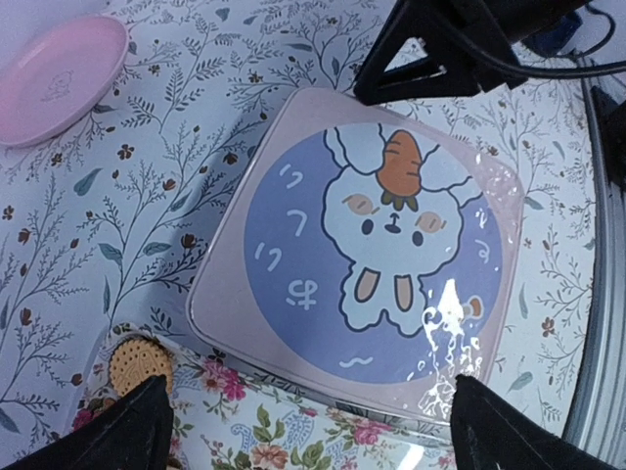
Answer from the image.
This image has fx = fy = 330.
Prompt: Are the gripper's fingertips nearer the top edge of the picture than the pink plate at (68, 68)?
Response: No.

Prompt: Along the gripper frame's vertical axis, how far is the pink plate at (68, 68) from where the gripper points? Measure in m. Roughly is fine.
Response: Up 0.13 m.

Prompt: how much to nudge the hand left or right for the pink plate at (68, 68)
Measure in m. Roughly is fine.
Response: Left 0.29 m.

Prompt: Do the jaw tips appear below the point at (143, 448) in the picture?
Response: No.

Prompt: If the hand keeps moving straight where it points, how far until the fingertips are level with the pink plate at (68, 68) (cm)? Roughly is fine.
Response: 28 cm.

